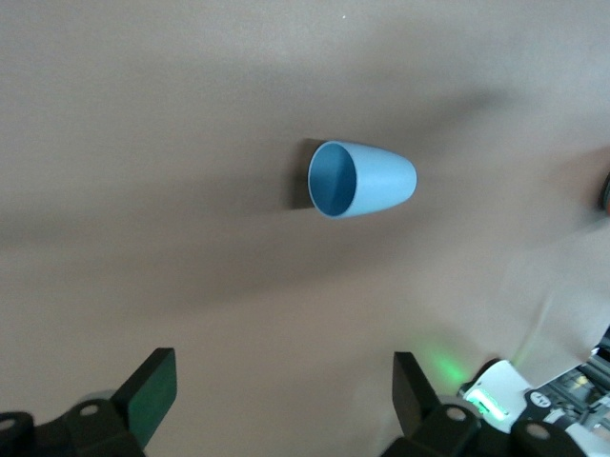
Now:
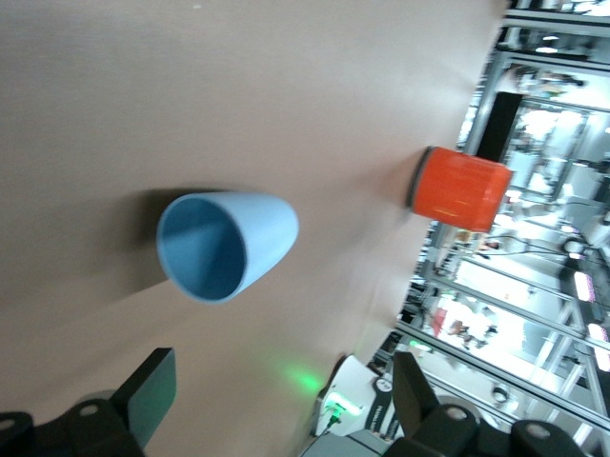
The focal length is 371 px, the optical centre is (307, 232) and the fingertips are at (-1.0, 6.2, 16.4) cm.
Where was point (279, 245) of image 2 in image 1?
[394, 193]
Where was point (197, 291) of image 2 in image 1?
[325, 210]
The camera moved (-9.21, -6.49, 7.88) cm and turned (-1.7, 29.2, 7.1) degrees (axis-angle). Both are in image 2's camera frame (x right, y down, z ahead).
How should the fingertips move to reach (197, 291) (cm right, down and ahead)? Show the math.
Match in image 1: (325, 210)
Lens distortion: small
With the camera's turn undone = (325, 210) rotated by (1.7, -29.2, -7.1) degrees = (119, 206)
Parallax in y = 206 - 291 = -85 px
Pixels from centre = 206 - 232 = -26 px
Depth = (focal length * move down - pixels from centre * move ahead) / parallax = (371 * (-6.49) - (-26) * 7.88) / (-85) = (-2407.79 - (-204.88)) / (-85) = -2202.91 / (-85) = 25.9 cm
Right of the camera = (x - centre x) * depth / focal length = (197 - 307) * 25.9 / 371 = -7.7 cm
Down from the camera = (y - centre y) * depth / focal length = (291 - 232) * 25.9 / 371 = 4.1 cm
Offset = (right, down, depth) - fingertips = (-7.7, 4.1, 25.9) - (-1.0, 6.2, 16.4) = (-6.7, -2.1, 9.5) cm
Between the fingers? no
